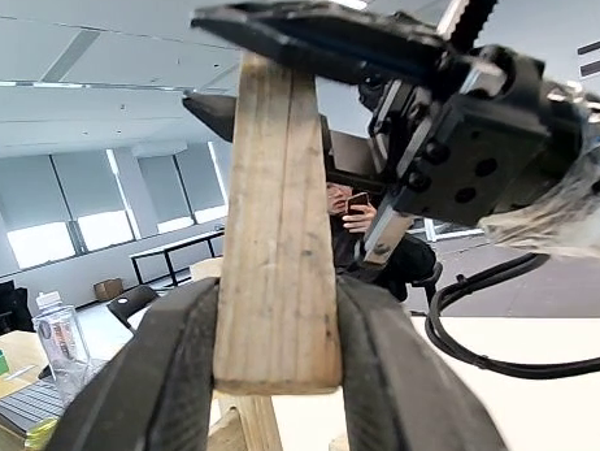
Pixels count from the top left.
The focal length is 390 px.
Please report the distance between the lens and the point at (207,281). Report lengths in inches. 3.6
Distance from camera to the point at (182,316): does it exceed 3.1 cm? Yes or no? yes
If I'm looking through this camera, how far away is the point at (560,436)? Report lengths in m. 0.373
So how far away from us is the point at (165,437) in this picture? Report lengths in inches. 2.1
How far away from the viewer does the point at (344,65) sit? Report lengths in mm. 134
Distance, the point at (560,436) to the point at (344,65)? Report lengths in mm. 411
